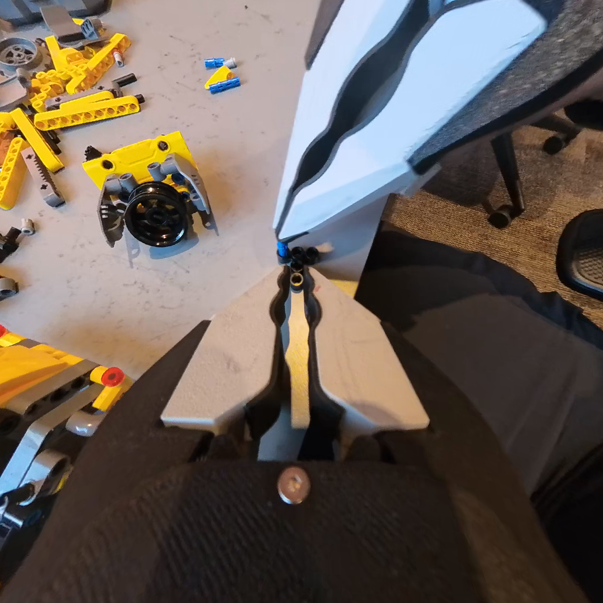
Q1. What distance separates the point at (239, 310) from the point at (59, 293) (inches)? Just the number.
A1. 5.2

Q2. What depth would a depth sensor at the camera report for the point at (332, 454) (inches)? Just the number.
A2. 5.3

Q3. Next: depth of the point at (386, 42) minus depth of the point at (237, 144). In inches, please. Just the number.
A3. -4.0

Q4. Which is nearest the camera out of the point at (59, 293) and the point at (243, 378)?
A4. point at (243, 378)

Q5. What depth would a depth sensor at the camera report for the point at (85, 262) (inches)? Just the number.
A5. 6.4

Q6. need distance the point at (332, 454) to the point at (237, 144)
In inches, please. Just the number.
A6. 7.9

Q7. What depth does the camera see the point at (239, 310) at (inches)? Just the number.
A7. 3.9

